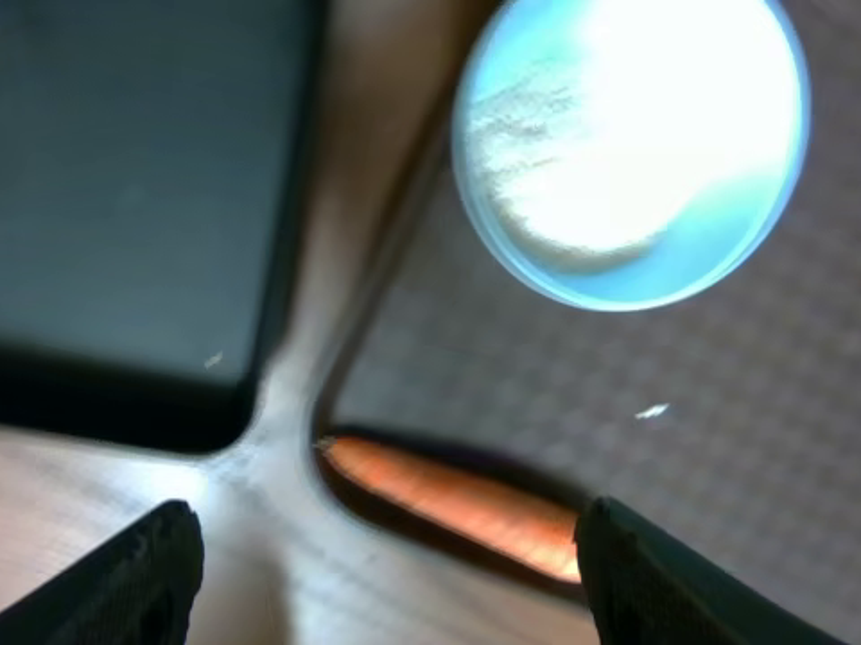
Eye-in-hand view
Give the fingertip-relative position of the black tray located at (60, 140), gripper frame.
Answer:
left by 121 mm, up by 38 mm, forward by 154 mm
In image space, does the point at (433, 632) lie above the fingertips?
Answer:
no
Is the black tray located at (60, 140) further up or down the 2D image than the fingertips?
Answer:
up
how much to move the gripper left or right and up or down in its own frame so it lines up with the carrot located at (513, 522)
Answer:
right by 54 mm, down by 108 mm
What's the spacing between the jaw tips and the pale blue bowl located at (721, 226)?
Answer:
188 mm
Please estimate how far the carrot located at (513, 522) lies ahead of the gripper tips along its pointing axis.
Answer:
109 mm
